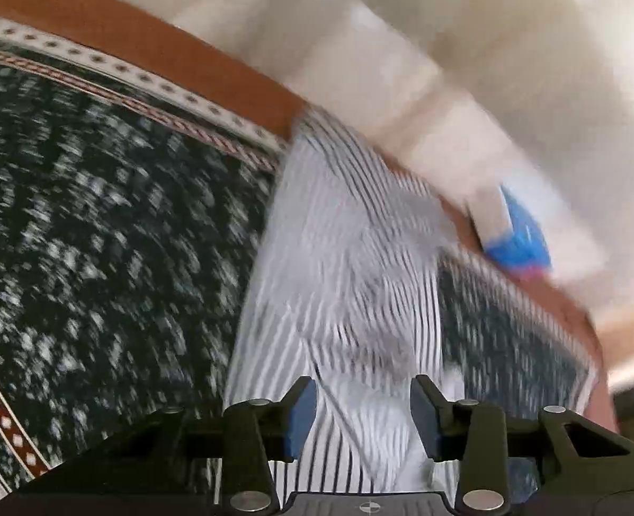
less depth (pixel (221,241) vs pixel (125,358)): Pixel (125,358).
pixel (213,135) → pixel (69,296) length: 16 cm.
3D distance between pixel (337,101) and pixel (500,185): 24 cm.
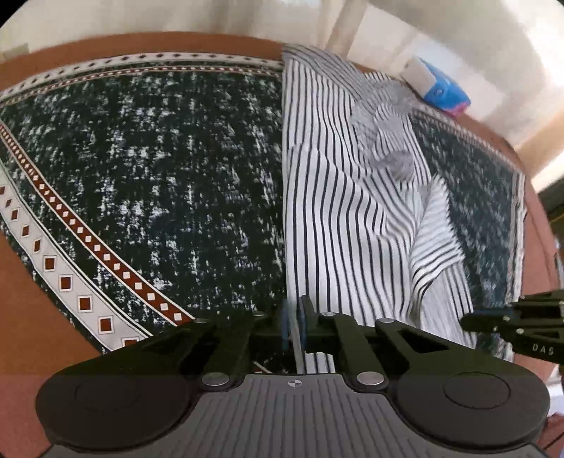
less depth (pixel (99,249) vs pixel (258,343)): Pixel (258,343).
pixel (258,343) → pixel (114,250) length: 12 cm.
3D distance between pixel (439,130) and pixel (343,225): 30 cm.
